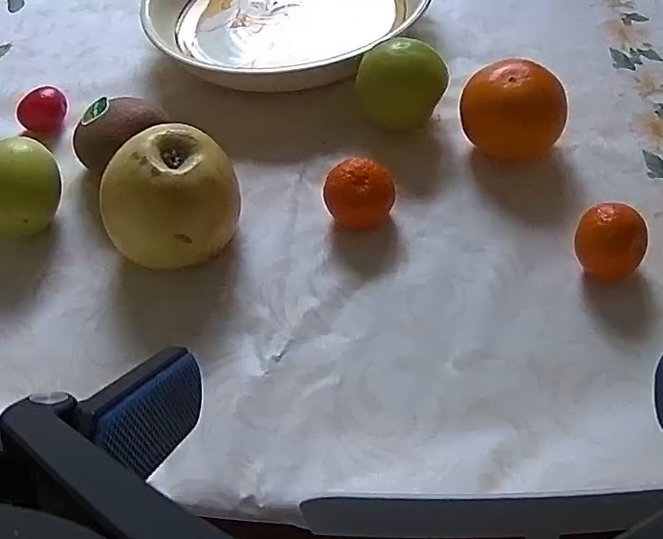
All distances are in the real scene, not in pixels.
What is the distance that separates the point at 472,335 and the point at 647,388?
8.4 centimetres

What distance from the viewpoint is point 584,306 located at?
324mm

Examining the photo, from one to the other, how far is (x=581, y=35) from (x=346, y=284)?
24.9 cm

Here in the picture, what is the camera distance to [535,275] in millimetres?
338

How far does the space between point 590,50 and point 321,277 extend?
245 millimetres

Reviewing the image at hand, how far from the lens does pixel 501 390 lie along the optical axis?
0.996 ft

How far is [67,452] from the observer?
0.266 feet

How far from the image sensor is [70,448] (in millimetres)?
82

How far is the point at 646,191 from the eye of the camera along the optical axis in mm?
362

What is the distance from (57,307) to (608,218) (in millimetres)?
276

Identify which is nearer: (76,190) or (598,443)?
(598,443)

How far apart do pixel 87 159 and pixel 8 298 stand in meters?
0.088

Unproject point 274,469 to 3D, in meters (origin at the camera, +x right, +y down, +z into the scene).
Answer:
(-0.025, 0.084, 0.292)

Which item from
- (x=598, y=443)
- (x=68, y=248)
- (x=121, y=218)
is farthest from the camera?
(x=68, y=248)

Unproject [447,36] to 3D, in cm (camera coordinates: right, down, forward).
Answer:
(7.5, -15.4, 45.2)

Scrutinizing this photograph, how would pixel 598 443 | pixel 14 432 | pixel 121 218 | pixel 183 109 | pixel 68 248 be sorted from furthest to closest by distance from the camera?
pixel 183 109 → pixel 68 248 → pixel 121 218 → pixel 598 443 → pixel 14 432

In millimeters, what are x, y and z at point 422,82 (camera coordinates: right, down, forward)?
(48, -100, 372)

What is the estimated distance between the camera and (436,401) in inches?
11.99

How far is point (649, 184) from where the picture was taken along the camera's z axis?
14.31 inches

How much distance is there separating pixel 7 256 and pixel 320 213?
0.179 m

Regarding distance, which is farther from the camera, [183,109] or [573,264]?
[183,109]

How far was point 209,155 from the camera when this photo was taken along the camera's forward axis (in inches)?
13.22

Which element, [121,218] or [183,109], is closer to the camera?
[121,218]
